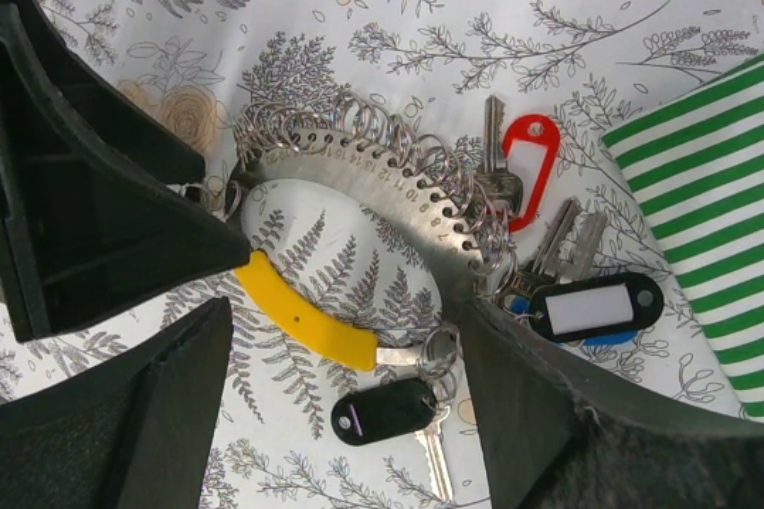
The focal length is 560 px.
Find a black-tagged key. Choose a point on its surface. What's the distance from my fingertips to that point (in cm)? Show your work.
Where the fingertips would meet: at (346, 311), depth ≈ 14.9 cm
Black-tagged key: at (622, 302), depth ≈ 20.7 cm
Ahead = object depth − fingertip depth = 20.7 − 14.9 = 5.8 cm
Right of the fingertips ≈ 10.3 cm
Down from the fingertips ≈ 0.4 cm
Distance = √(ahead² + right² + down²) = √(5.8² + 10.3² + 0.4²) = 11.8 cm
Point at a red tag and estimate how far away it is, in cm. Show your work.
Location: (532, 139)
Edges: (531, 115), (531, 221)
Size in the image = 221 − 115 = 106 px
Real size ≈ 4.3 cm
Distance from the camera = focal length × real size ÷ size in the image = 560 × 4.3 ÷ 106 = 22.7 cm
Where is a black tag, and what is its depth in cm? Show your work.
Location: (396, 409)
Edges: (377, 388), (390, 437)
Size in the image = √((390 − 377)² + (437 − 388)²) = 51 px
Real size ≈ 2.1 cm
Distance from the camera = focal length × real size ÷ size in the image = 560 × 2.1 ÷ 51 = 23.1 cm
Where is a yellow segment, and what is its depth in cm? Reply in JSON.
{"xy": [330, 338], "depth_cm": 24.6}
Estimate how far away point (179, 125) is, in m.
0.282
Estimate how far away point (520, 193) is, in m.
0.221
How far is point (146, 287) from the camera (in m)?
0.203
